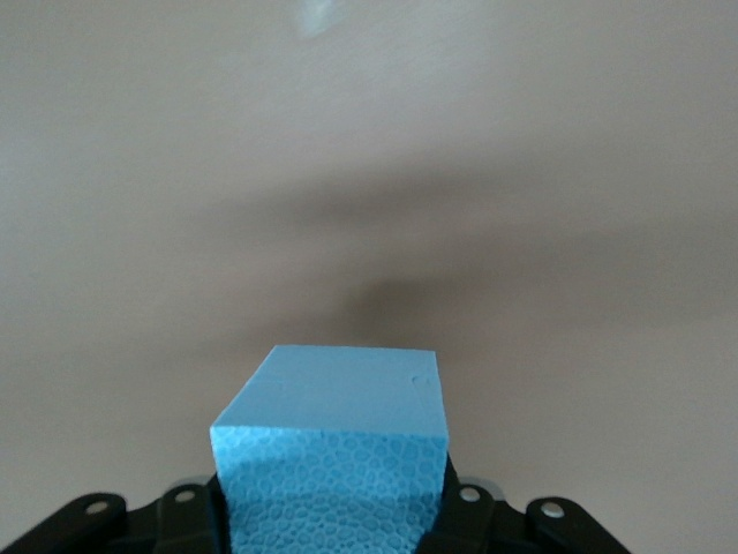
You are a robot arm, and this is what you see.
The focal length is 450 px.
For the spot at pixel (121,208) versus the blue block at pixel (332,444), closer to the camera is the blue block at pixel (332,444).
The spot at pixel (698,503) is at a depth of 33.5 centimeters.
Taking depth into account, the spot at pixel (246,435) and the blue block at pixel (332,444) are 2.2 centimeters apart.
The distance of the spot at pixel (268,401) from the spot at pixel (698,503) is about 37.1 centimeters.
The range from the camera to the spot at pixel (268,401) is 12.7 centimeters.
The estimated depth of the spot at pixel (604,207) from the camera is 25.8 centimeters.
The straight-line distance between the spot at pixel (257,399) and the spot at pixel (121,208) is 20.0 centimeters.
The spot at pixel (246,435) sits 11.2 centimeters from the camera.
